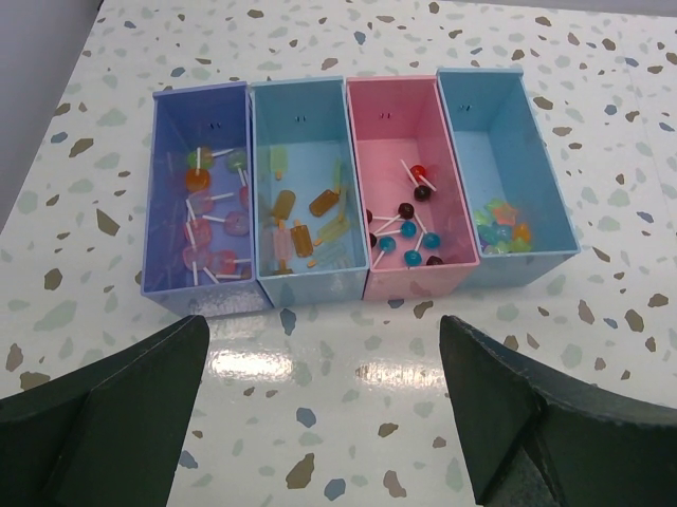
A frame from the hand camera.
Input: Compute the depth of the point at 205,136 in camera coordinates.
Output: 36.7 cm.
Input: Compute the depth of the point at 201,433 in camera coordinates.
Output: 29.3 cm.
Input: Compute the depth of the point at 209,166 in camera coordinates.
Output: 37.6 cm.
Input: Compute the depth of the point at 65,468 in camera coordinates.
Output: 7.2 cm.
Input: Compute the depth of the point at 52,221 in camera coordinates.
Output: 35.5 cm.
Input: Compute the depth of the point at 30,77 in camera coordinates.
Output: 40.2 cm.
